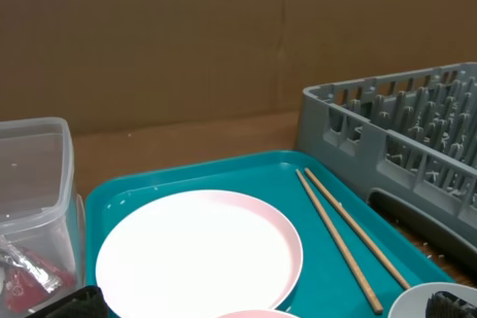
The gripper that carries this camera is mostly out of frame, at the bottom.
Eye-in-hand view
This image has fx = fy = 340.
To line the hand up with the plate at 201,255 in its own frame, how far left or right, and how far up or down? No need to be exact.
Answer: Move the gripper 65 millimeters to the left and 133 millimeters down.
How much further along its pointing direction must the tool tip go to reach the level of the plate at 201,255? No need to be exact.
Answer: It's 193 millimeters.
